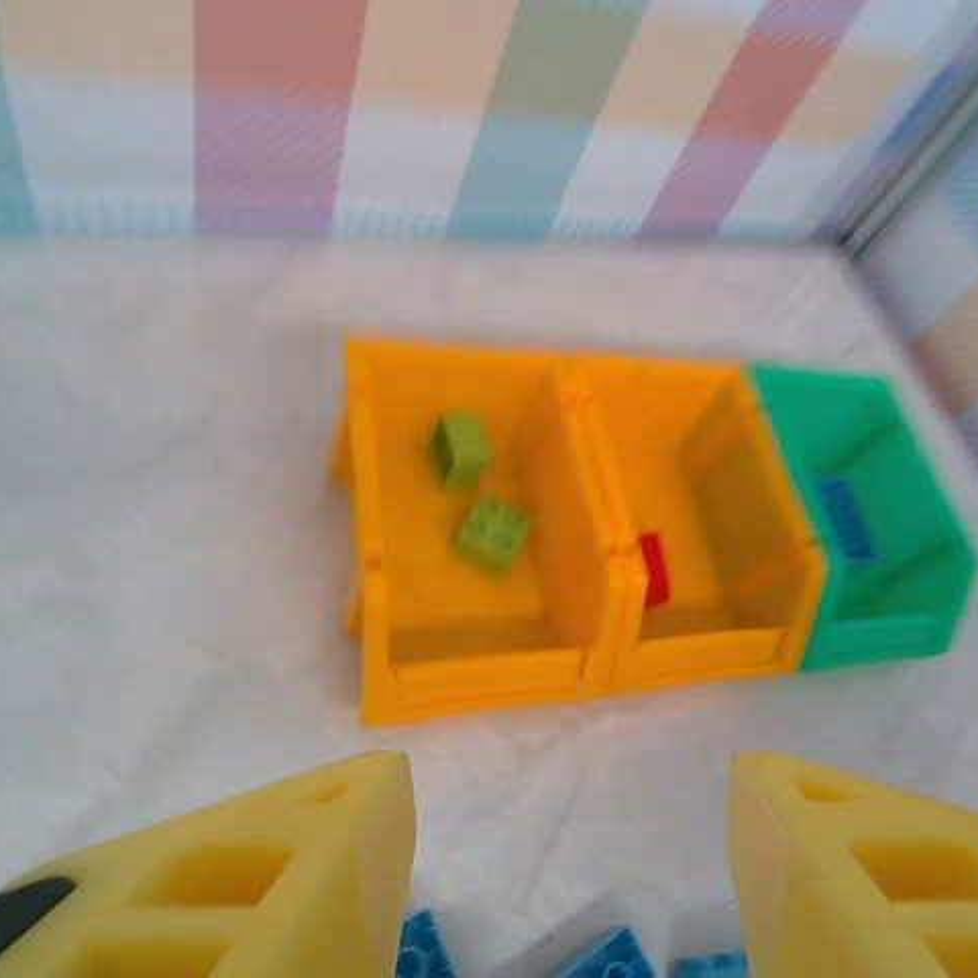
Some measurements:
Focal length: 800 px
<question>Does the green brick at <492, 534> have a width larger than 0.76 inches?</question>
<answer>Yep.</answer>
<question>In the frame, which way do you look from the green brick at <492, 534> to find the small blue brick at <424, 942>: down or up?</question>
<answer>down</answer>
